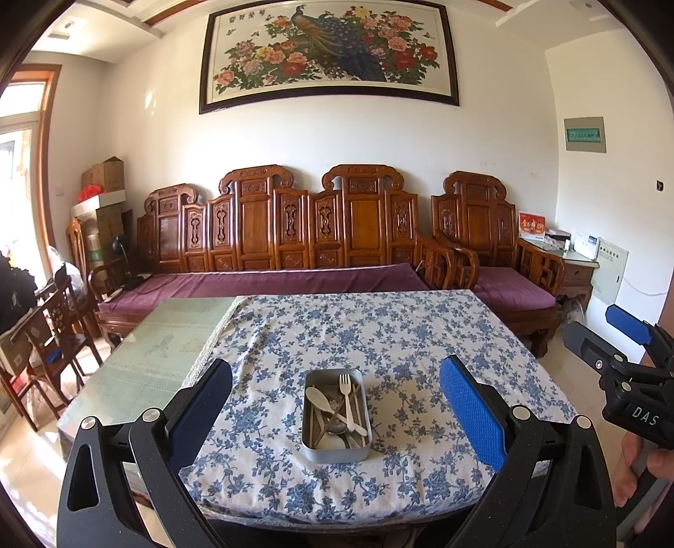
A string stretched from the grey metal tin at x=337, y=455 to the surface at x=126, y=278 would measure 73.9 inches.
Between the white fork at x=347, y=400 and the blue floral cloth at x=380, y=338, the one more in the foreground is the white fork.
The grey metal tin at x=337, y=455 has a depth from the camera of 14.6 inches.
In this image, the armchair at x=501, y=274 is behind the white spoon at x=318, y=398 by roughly 36.0 inches.
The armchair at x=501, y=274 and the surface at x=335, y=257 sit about 42.6 inches from each other.
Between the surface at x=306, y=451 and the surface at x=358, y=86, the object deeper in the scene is the surface at x=358, y=86.
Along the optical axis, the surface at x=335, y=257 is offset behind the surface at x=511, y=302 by 20.6 inches.
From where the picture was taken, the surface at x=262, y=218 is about 62.3 inches away.
